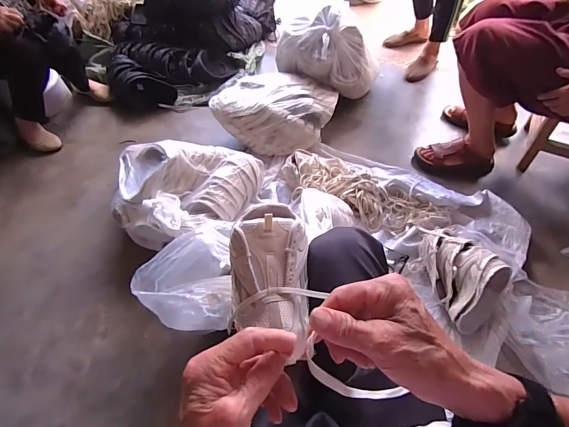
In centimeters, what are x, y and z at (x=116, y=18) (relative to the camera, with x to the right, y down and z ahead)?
(-90.2, -104.5, 188.9)

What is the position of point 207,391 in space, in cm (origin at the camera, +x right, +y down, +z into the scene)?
(-5.6, 12.9, 25.5)

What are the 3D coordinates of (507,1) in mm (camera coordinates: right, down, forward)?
(655, -620, 1039)

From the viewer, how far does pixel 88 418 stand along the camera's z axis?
88.3cm

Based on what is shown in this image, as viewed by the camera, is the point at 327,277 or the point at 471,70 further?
the point at 471,70

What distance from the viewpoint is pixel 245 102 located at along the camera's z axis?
1322 millimetres

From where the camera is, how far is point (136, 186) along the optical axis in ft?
3.574

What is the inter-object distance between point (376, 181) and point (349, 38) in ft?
1.866

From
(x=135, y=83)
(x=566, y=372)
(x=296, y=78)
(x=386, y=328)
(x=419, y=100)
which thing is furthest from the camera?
(x=419, y=100)

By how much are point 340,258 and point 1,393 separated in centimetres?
99.4

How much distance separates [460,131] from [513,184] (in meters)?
0.297

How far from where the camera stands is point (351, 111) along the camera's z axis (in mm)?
1527

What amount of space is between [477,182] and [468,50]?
1.665 feet

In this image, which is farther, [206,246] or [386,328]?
[206,246]

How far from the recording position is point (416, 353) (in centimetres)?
25.2

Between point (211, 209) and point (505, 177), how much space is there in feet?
3.568

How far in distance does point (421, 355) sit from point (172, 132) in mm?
1489

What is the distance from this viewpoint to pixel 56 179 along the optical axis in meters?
1.354

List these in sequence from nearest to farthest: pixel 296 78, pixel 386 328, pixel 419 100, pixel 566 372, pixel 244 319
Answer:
pixel 386 328
pixel 244 319
pixel 566 372
pixel 296 78
pixel 419 100

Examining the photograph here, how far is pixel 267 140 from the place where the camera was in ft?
4.341

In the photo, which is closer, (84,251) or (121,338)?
(121,338)

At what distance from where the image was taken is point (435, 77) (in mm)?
1755

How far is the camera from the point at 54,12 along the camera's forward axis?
50.50 inches
